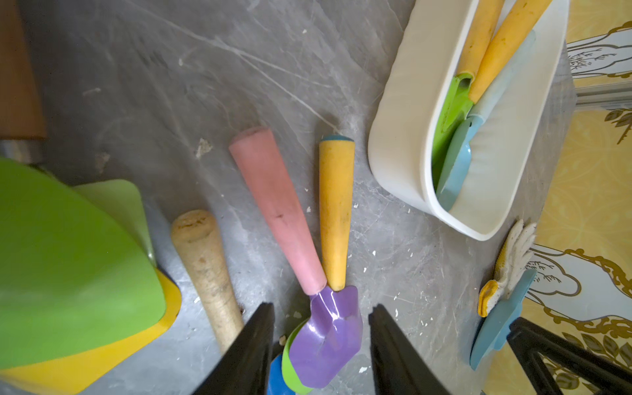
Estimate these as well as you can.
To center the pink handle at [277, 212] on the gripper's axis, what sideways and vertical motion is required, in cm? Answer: left 2.2 centimetres / up 2.2 centimetres
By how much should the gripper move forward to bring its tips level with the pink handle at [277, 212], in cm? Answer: about 4.4 centimetres
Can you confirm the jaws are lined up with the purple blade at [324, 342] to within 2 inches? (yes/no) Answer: no
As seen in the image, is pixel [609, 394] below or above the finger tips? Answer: below
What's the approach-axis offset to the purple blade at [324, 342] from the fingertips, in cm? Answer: about 3.2 centimetres
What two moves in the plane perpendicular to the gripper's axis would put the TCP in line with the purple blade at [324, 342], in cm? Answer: right 0.6 centimetres / down 7.2 centimetres
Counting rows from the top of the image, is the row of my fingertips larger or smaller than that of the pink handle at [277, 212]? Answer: larger
